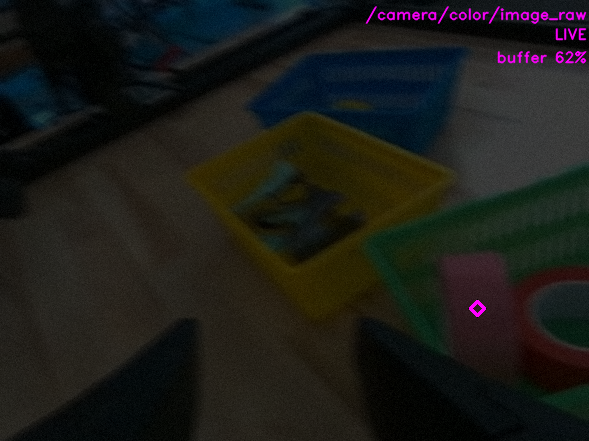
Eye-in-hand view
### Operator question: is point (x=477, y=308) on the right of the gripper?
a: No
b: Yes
b

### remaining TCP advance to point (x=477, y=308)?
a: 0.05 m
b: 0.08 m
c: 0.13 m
b

